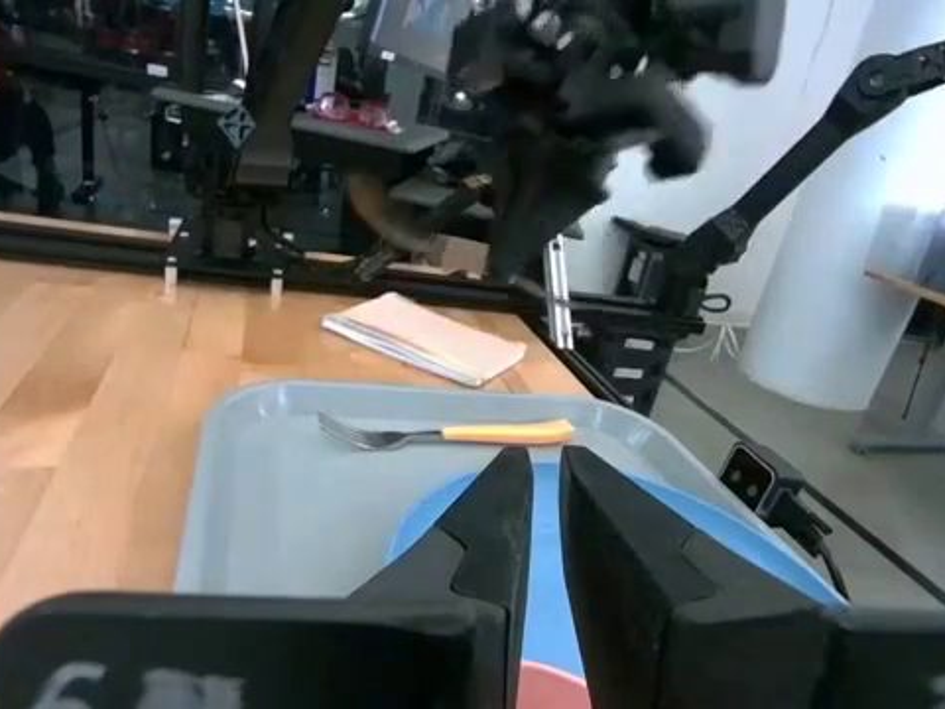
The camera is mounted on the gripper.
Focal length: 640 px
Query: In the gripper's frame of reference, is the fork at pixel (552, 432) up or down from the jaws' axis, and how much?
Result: down by 18.5 cm
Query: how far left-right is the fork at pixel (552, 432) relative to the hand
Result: right by 4.7 cm
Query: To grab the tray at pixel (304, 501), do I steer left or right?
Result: left
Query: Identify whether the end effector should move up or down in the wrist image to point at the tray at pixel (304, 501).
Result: down
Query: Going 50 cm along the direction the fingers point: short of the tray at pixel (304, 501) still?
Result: no
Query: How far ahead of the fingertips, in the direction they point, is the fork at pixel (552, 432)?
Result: about 38.9 cm
